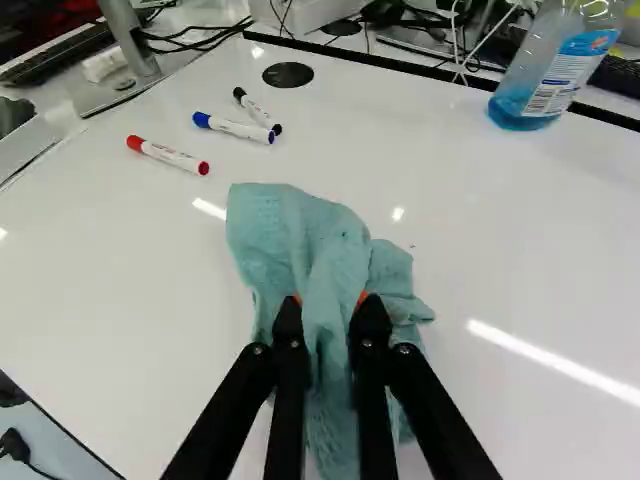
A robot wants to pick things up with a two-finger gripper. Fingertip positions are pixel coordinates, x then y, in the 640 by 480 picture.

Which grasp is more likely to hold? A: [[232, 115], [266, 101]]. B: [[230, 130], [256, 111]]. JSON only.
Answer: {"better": "A", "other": "too_narrow"}

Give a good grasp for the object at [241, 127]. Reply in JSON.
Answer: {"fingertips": [[217, 137], [268, 110]]}

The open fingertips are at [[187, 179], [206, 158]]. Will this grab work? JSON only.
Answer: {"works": false, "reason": "off_balance"}

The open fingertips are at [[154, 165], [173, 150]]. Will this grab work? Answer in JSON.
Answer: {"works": true}

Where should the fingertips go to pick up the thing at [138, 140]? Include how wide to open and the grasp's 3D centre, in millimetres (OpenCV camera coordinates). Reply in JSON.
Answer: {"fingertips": [[154, 176], [188, 145]], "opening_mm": 61, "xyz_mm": [-193, -110, 293]}

